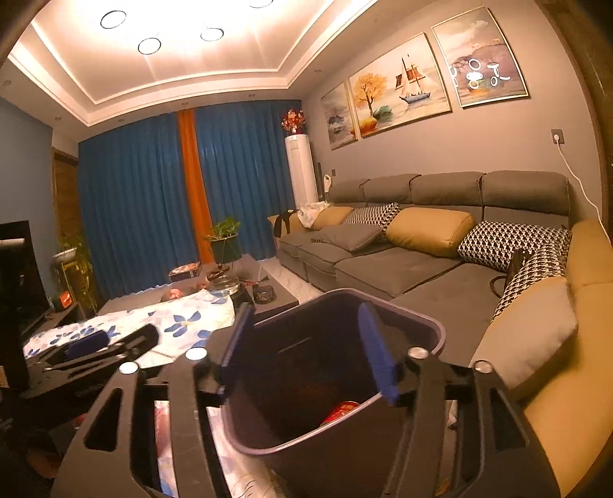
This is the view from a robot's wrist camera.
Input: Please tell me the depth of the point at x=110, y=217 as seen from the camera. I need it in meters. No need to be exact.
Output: 2.46 m
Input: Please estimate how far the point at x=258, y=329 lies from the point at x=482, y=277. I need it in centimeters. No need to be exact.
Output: 106 cm
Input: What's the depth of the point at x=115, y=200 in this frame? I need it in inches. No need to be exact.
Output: 97 in
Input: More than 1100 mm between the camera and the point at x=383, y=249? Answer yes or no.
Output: Yes
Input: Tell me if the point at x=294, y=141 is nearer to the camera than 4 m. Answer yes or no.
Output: Yes
